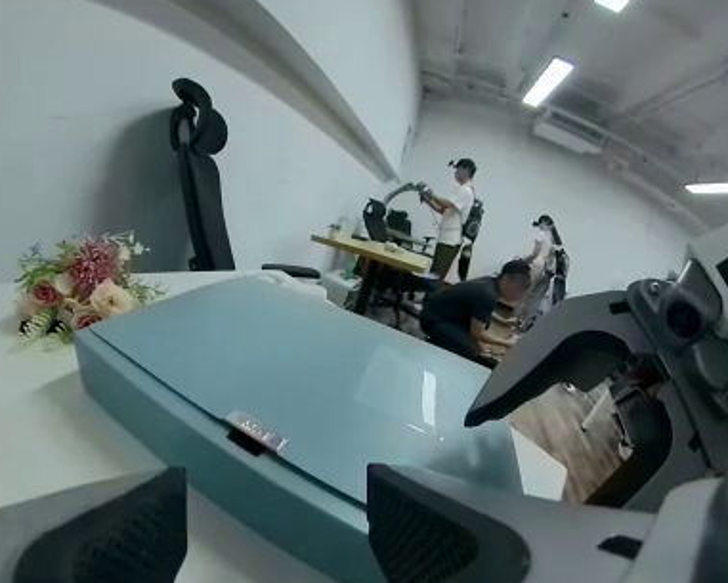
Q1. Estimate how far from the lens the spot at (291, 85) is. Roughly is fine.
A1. 1.2 metres

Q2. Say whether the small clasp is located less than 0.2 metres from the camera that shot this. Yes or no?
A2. Yes

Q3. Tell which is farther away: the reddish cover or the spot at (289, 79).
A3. Can't see any reddish cover

